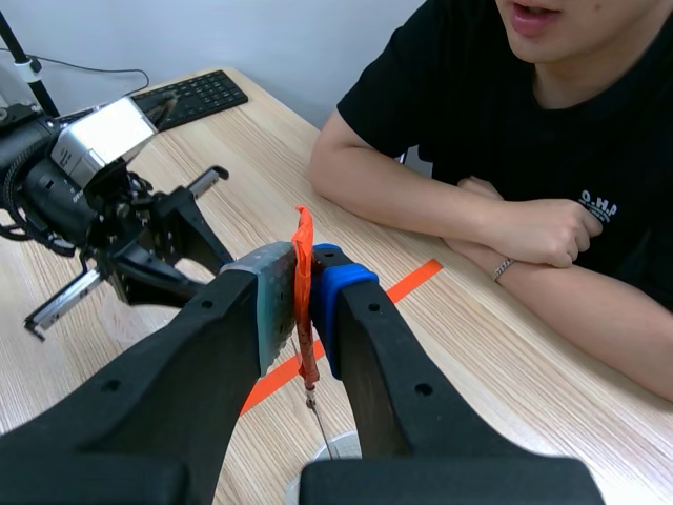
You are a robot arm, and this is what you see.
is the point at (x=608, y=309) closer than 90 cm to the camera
yes

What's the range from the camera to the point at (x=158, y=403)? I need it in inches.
2.6

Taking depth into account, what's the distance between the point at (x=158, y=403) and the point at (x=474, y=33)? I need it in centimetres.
51.4

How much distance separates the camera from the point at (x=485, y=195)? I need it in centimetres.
54.2

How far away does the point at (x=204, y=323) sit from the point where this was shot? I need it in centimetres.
8.0

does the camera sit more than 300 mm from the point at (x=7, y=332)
yes

